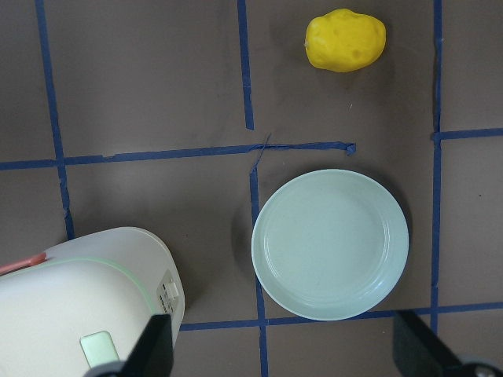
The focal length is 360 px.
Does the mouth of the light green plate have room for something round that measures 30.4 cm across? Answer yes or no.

No.

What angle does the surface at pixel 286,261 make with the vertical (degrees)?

83

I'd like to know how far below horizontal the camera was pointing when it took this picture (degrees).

80

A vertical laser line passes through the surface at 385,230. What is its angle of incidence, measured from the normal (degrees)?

17

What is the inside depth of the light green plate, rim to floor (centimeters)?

1.6

